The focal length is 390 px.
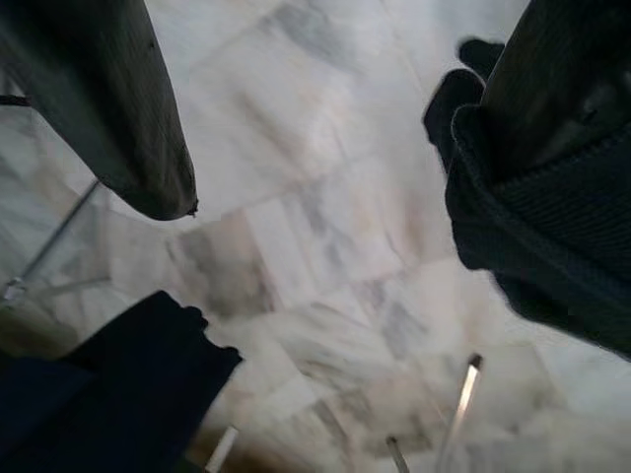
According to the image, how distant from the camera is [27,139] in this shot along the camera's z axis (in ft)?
3.261

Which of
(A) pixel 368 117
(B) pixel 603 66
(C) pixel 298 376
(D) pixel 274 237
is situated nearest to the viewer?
(B) pixel 603 66

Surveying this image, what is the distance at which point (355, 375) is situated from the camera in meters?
1.051

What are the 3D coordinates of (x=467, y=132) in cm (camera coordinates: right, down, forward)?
(3.0, -2.2, 7.6)

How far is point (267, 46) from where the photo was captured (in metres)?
0.723

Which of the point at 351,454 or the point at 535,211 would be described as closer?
the point at 535,211

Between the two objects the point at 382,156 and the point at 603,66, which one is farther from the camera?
the point at 382,156

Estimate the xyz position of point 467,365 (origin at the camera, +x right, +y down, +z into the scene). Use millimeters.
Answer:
(351, 276, 899)

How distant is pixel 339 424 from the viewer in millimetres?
1181

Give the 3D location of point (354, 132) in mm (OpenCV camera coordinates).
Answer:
(75, -215, 746)

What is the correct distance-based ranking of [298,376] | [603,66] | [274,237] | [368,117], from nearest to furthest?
[603,66] < [368,117] < [274,237] < [298,376]

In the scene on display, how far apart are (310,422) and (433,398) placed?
1.369ft

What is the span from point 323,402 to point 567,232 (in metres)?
1.176

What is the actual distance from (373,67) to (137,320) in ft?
2.208

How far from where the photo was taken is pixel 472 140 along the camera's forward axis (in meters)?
0.075

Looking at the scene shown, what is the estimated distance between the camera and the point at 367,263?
87.1 cm

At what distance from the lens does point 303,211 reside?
0.856 m

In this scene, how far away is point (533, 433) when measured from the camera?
959 millimetres

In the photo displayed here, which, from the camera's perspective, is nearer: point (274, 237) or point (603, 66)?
point (603, 66)

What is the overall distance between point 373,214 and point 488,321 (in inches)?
13.71

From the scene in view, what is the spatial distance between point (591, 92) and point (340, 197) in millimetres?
757

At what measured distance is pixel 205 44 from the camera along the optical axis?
75.7cm

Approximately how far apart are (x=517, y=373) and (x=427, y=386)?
21.4 centimetres
